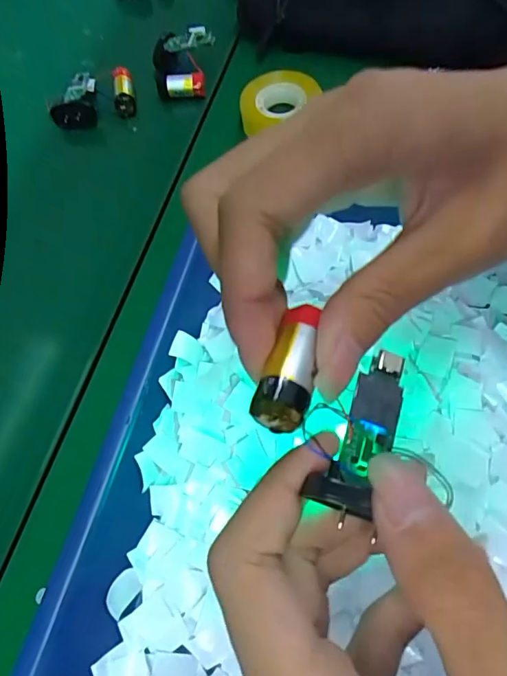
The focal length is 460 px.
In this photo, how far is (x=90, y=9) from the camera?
1.338ft

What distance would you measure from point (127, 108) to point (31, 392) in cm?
59.1

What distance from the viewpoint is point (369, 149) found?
112mm

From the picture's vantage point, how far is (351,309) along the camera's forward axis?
0.126m

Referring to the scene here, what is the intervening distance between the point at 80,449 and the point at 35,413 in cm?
10.2

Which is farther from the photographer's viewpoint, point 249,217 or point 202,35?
point 202,35

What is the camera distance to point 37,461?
2.575 ft

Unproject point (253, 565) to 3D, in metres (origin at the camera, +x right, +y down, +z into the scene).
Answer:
(0.000, 0.055, 0.110)

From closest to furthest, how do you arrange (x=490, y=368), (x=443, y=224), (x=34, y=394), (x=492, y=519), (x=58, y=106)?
(x=443, y=224) → (x=492, y=519) → (x=490, y=368) → (x=58, y=106) → (x=34, y=394)

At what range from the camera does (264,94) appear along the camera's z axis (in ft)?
1.102

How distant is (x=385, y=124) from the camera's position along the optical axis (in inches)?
4.39

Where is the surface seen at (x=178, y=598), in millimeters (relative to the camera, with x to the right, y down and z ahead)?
(-34, 119, 208)

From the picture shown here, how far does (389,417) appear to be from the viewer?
140mm

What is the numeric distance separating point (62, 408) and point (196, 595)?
0.678 m

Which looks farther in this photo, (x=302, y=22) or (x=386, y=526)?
(x=302, y=22)

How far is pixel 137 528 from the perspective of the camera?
215mm

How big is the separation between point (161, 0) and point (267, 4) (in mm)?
132

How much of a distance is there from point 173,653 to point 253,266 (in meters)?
0.182

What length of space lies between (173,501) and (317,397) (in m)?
0.129

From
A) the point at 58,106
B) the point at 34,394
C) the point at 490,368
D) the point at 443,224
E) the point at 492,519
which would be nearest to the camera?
the point at 443,224

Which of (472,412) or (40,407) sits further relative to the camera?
(40,407)

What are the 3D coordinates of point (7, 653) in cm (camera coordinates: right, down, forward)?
(-33.4, 43.0, 62.0)

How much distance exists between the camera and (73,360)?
2.582ft
